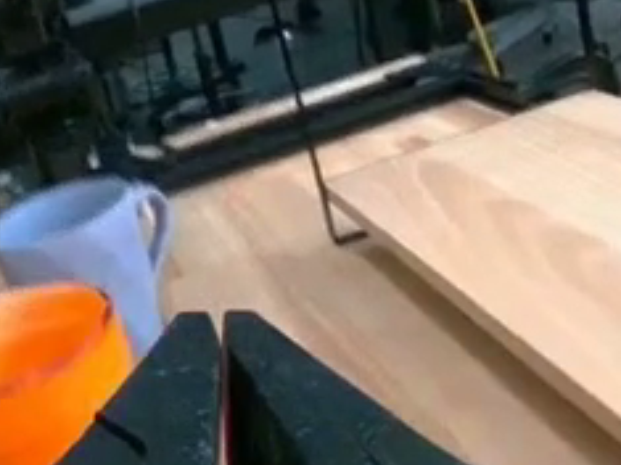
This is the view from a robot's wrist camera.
The point at (302, 379) sits 86 mm from the camera.
The range from the camera to the point at (429, 157) is 574 mm.
The real-world distance between the point at (614, 410) and the point at (543, 180) is approximately 204 mm.
Seen from the camera, the point at (331, 268) lies at a depth of 563 mm.
Ranking the point at (614, 410) and the point at (321, 146) by depth, the farther comes out as the point at (321, 146).
For the point at (543, 180) versus the point at (307, 173), the deeper object is the point at (307, 173).
